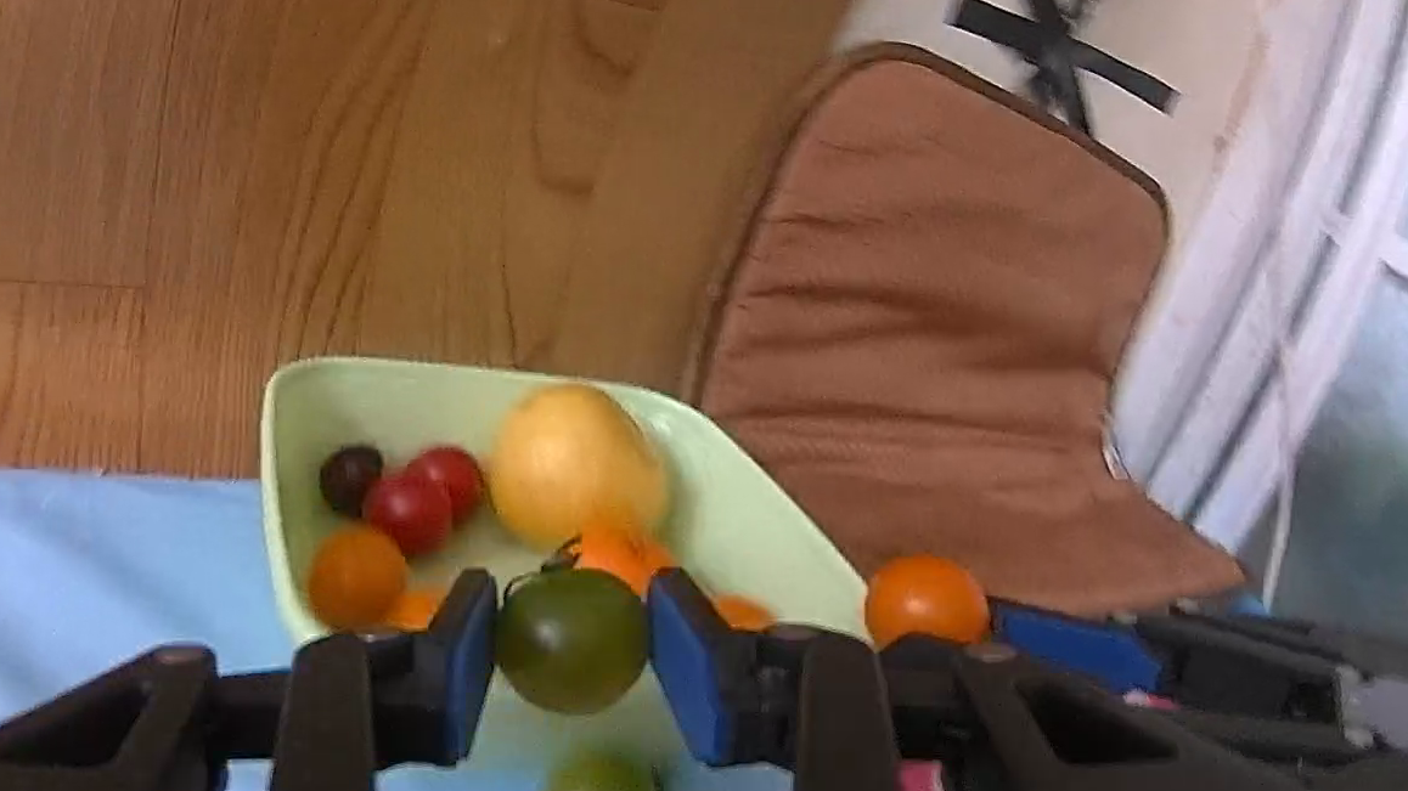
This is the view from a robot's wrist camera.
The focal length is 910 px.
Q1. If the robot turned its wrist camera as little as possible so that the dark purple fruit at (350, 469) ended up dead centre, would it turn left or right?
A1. left

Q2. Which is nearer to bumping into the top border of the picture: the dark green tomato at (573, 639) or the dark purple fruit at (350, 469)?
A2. the dark purple fruit

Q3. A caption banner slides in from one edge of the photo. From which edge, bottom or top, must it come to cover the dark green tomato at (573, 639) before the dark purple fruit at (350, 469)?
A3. bottom

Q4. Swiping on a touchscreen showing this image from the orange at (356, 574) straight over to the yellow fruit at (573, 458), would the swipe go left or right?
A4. right

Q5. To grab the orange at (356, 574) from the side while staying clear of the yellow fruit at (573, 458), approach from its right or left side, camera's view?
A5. left

